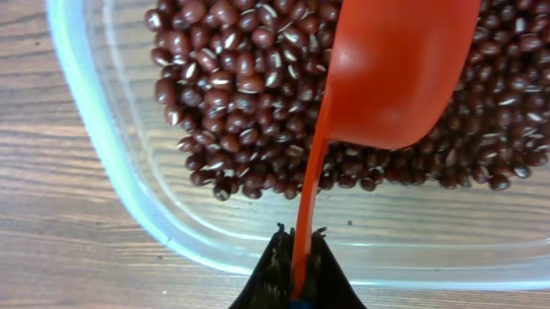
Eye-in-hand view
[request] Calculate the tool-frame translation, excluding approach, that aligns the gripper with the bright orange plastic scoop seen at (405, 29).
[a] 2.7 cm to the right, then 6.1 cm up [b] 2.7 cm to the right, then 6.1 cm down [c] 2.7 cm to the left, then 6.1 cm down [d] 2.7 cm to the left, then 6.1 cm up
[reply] [a]
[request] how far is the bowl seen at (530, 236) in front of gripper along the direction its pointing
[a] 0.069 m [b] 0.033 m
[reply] [a]
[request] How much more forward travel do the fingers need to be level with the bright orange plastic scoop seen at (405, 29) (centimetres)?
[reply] 1.8 cm
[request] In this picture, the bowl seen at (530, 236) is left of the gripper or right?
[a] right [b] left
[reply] [a]
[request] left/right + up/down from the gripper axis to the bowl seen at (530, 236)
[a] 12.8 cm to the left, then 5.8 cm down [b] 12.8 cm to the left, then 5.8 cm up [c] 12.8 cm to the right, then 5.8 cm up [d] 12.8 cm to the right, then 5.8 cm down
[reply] [d]
